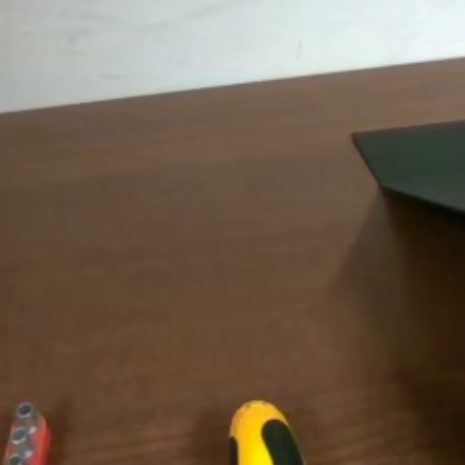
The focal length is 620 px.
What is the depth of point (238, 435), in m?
0.252
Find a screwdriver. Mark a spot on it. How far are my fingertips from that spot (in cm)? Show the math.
Where the fingertips would meet: at (197, 379), depth ~ 9.5 cm
Screwdriver: at (259, 462), depth ~ 23.7 cm
Forward = object depth - fingertip depth = 23.7 - 9.5 = 14.2 cm
Right of the fingertips ~ 2.2 cm
Down from the fingertips ~ 8.2 cm
Total distance = sqrt(forward**2 + right**2 + down**2) = sqrt(14.2**2 + 2.2**2 + 8.2**2) = 16.5 cm
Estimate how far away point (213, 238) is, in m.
0.419
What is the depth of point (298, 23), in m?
0.620
